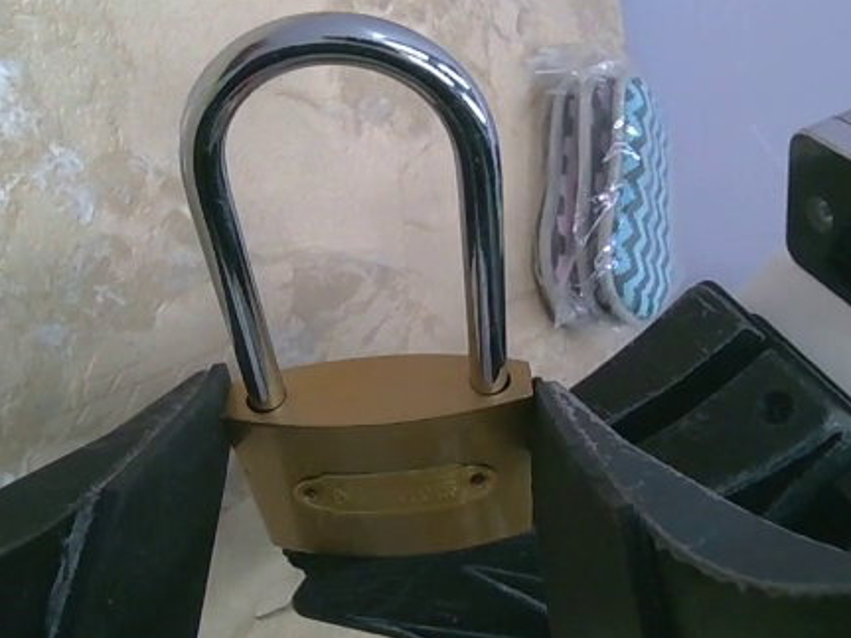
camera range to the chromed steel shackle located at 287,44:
101 mm.
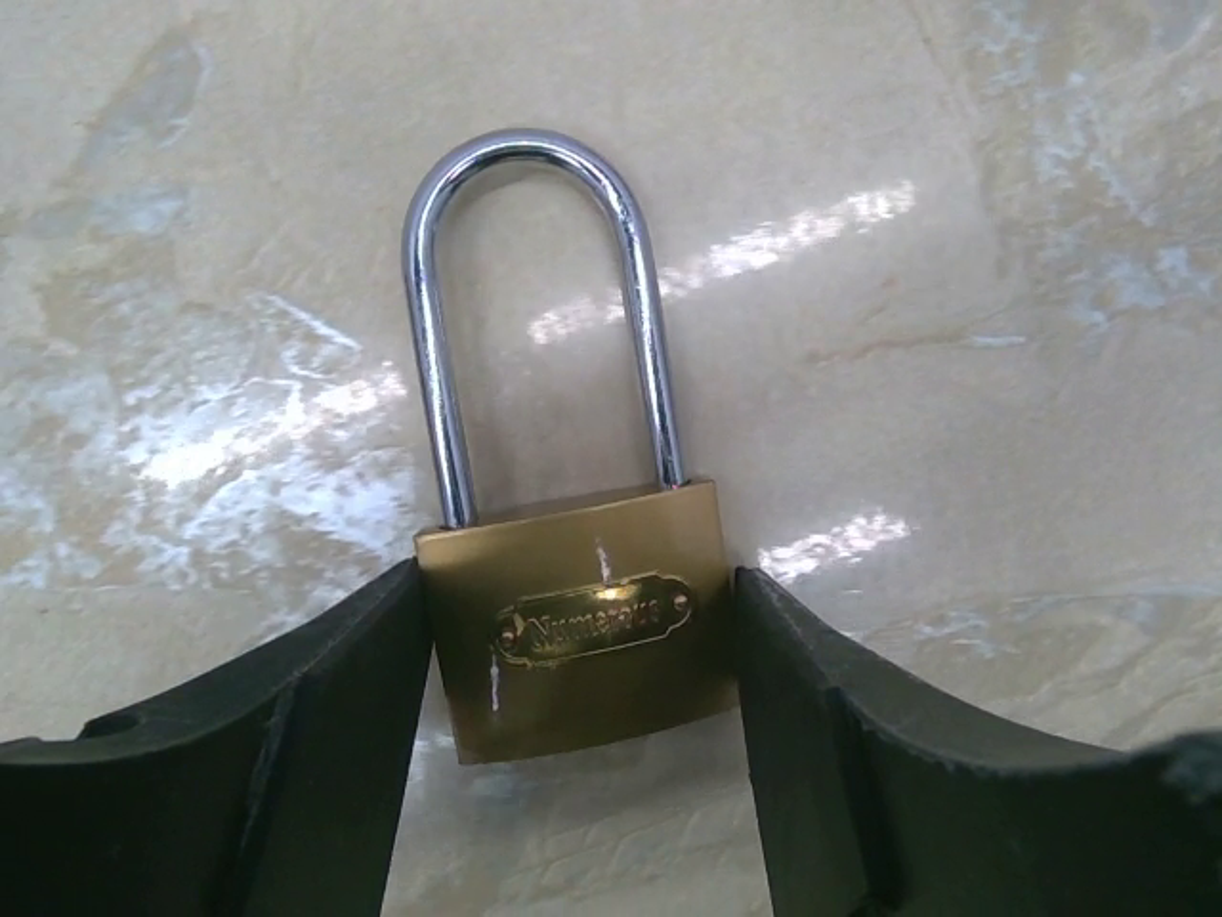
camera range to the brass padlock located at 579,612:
138 mm.
